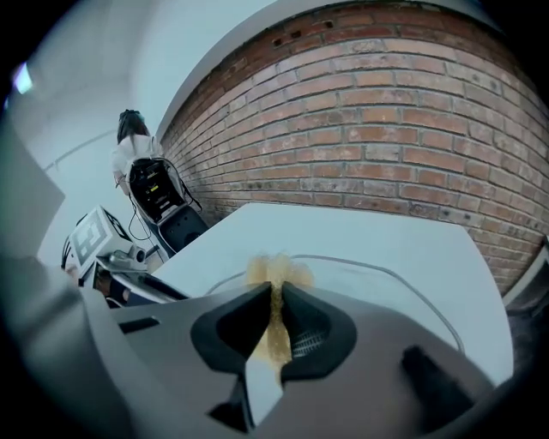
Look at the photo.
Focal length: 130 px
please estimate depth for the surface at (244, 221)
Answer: 44.7 cm.
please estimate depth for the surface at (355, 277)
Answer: 19.7 cm.
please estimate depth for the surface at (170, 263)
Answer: 31.8 cm.
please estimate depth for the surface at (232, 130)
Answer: 57.5 cm.
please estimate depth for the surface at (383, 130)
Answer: 27.9 cm.
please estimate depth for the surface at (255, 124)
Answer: 49.6 cm.
